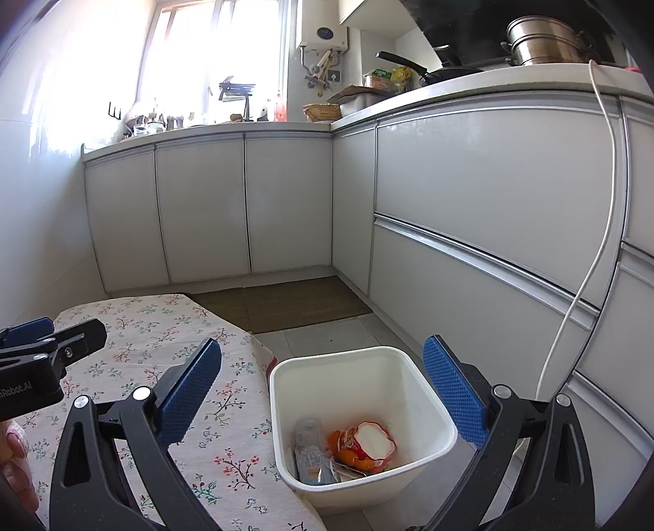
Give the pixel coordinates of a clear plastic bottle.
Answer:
[311,449]

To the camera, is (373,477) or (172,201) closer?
(373,477)

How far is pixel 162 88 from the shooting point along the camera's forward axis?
3.617ft

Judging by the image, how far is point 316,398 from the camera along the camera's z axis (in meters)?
0.399

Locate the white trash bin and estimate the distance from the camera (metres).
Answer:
(413, 380), 0.348 metres

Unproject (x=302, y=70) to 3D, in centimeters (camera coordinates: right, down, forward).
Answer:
(-13.1, -135.1, 130.5)

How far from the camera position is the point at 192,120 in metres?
1.273

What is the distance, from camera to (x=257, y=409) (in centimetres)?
29.0

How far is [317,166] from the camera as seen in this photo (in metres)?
1.083

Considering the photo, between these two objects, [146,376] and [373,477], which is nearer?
[373,477]

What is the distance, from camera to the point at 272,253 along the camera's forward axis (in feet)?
3.826

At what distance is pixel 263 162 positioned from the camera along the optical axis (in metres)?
1.000

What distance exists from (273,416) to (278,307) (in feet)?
2.553

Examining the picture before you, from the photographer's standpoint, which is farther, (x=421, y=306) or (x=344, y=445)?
(x=421, y=306)

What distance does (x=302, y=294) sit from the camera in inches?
45.48

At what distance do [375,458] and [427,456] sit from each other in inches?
3.96

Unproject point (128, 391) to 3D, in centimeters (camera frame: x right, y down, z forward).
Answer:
(-30.5, 19.1, 27.5)

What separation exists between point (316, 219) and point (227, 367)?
91.3 centimetres

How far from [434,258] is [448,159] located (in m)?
0.243
